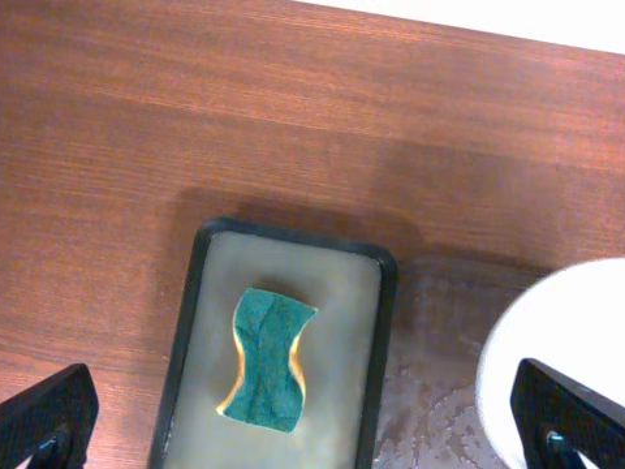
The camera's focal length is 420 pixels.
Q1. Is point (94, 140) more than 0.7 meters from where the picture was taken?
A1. No.

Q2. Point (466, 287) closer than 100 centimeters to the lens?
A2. Yes.

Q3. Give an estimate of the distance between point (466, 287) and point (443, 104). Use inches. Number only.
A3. 8.1

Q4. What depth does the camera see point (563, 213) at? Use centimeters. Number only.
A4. 46.5

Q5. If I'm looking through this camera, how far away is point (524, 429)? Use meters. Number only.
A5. 0.091

